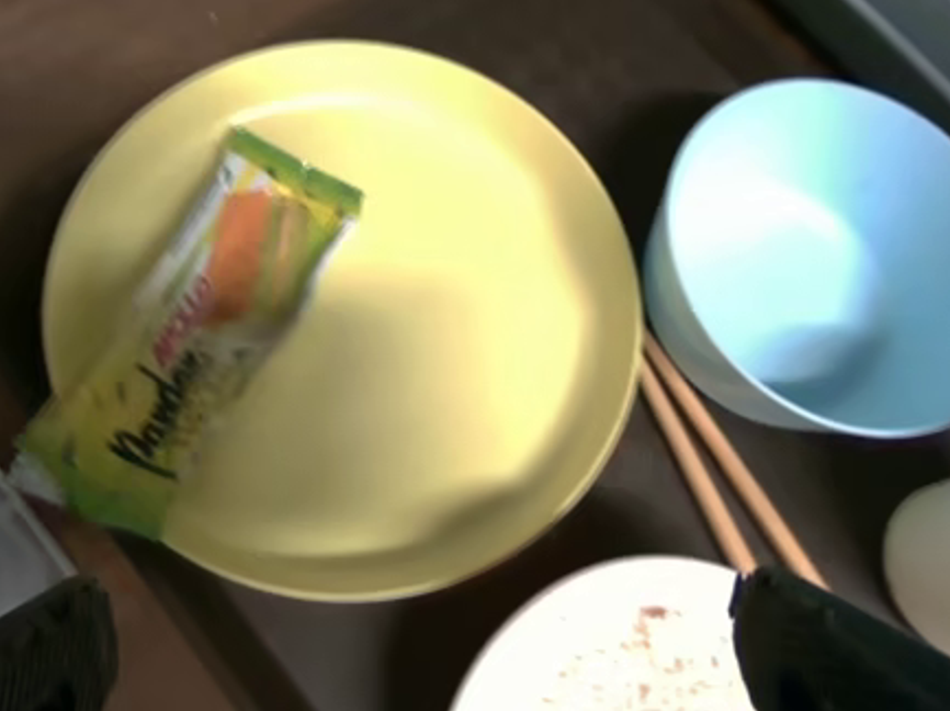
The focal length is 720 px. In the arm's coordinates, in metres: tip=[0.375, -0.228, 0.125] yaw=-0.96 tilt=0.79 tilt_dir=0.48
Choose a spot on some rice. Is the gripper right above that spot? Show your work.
Rice: pixel (643, 692)
Going straight down, the gripper lands at: (358, 599)
Error right in the image ≈ 0.087 m
Error up in the image ≈ -0.026 m
Image right, in the arm's axes = (cos(yaw), sin(yaw)) = (cos(-0.96), sin(-0.96)) = (0.574, -0.819)
Image up, in the arm's axes = (-sin(yaw), cos(yaw)) = (0.819, 0.574)
Move = error right × image right + error up × image up = 0.087 × (0.574, -0.819) + (-0.026) × (0.819, 0.574) = (0.029, -0.086) m
Target = tip + move = (0.375, -0.228) + (0.029, -0.086) = (0.404, -0.314) m
Distance to move = √(0.029² + (-0.086)²) = 0.091 m
Lined up (within 0.02 m)? 0.091 ≥ 0.02, so no
